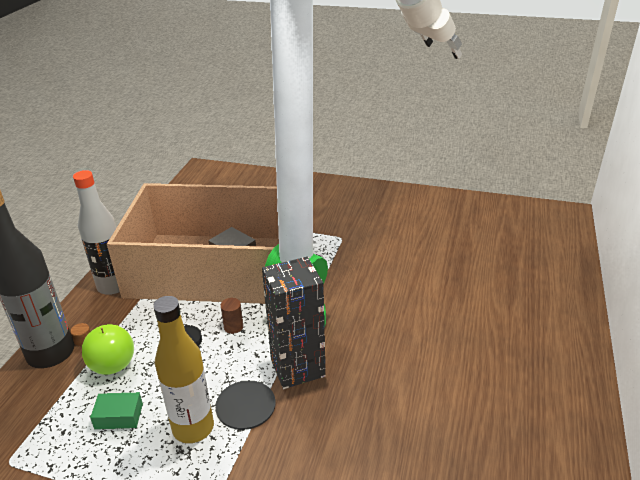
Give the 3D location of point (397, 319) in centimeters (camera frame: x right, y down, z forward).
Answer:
(13.2, 13.5, 105.8)

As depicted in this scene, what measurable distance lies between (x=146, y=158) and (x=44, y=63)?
1.72 meters

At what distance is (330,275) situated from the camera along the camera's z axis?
1.16 metres

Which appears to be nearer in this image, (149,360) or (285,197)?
(285,197)

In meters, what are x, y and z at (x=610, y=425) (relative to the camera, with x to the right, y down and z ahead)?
(0.407, 0.260, 0.874)

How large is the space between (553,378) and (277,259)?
458mm

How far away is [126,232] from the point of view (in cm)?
111.2

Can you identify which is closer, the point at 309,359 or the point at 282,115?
the point at 282,115

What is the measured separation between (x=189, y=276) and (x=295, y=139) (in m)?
0.36

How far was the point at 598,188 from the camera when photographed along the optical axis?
1285 millimetres

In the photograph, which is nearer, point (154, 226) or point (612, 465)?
point (612, 465)

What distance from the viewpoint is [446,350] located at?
1.00 metres

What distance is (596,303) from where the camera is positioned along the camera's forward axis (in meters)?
1.08

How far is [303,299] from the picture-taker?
851 millimetres

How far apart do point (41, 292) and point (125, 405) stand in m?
0.21

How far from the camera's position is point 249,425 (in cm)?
88.1

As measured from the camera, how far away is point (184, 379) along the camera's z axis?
79.1 cm
